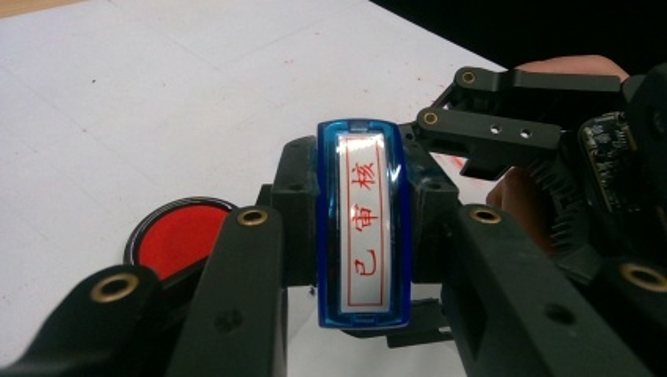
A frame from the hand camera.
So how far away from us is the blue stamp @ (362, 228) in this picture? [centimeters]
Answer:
8.7
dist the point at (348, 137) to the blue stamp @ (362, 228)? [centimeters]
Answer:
2.6
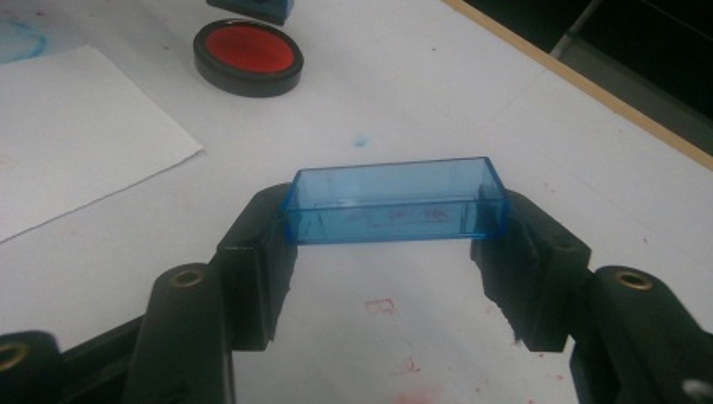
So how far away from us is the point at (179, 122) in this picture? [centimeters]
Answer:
19.6
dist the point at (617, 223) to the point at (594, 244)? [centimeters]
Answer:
3.9
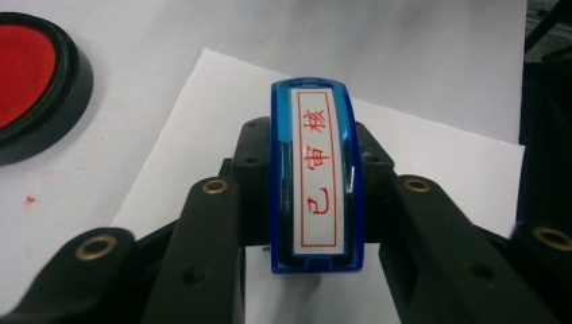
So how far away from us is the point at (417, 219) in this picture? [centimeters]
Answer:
6.4
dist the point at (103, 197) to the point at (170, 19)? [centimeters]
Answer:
9.2
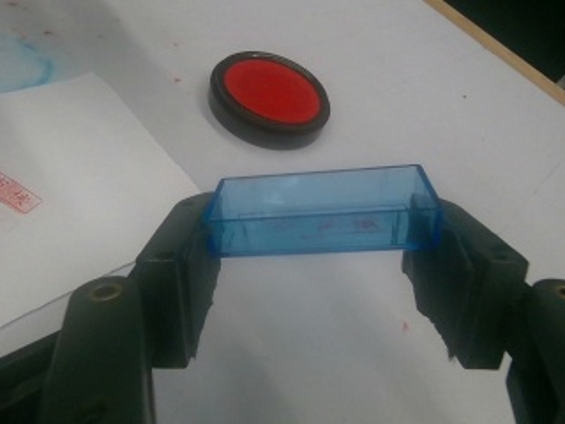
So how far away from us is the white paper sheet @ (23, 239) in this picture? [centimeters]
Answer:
13.8
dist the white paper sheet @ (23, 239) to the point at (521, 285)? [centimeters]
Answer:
15.3
